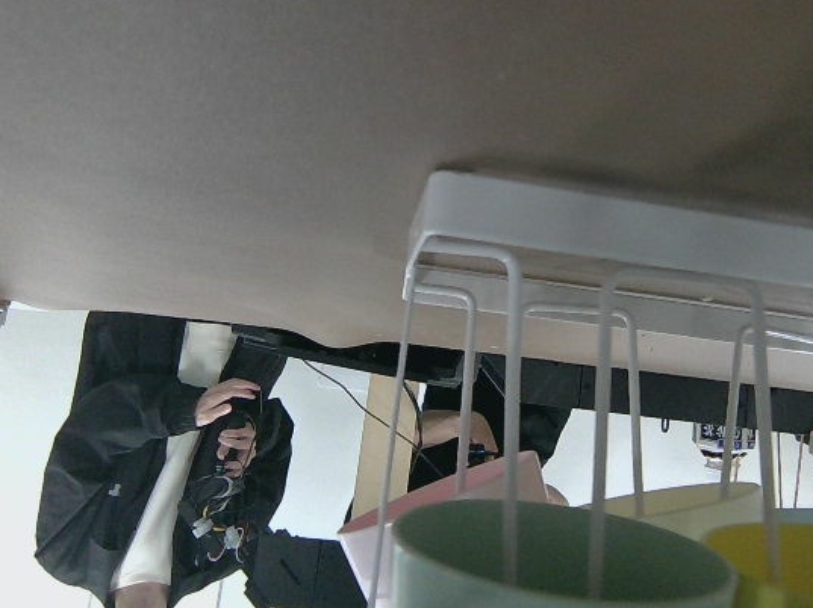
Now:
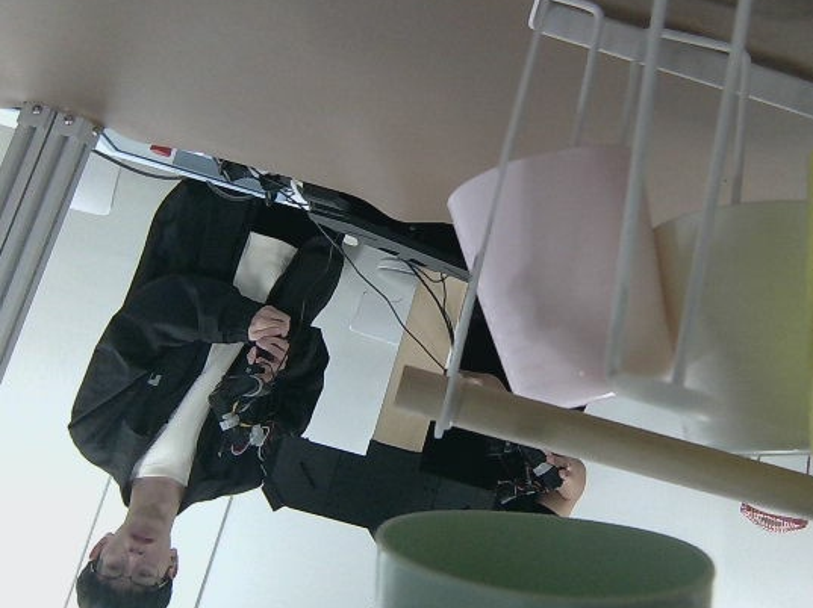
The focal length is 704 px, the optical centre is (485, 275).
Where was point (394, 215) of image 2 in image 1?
[327, 344]
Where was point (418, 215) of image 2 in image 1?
[351, 342]
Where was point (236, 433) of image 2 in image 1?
[211, 538]
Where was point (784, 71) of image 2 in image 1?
[674, 298]
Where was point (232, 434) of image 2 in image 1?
[206, 541]
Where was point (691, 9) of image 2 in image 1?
[565, 275]
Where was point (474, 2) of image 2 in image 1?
[344, 266]
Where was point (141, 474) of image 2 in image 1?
[121, 584]
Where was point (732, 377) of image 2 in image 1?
out of view
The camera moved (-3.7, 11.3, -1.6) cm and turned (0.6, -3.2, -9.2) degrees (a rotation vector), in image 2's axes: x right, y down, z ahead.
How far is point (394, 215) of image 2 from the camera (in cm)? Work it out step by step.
In image 1: (327, 344)
Lens distortion: small
Without the rotation = (327, 344) rotated by (-0.6, 3.2, 9.2) degrees = (358, 328)
Shift in y = 328 - 215 = 113 px
Pixels from centre = 328 - 275 = 53 px
Depth = (focal length * move down - pixels from centre * move ahead) / shift = (704 * 11.3 - 53 * (-1.6)) / 113 = (7955.2 - (-84.8)) / 113 = 8040 / 113 = 71.2 cm
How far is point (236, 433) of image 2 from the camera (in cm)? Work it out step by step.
In image 1: (211, 538)
Lens distortion: small
Without the rotation = (211, 538) rotated by (-0.6, 3.2, 9.2) degrees = (216, 497)
Shift in y = 497 - 433 = 64 px
Pixels from centre = 497 - 275 = 222 px
Depth = (focal length * move down - pixels from centre * move ahead) / shift = (704 * 11.3 - 222 * (-1.6)) / 64 = (7955.2 - (-355.2)) / 64 = 8310.4 / 64 = 129.8 cm
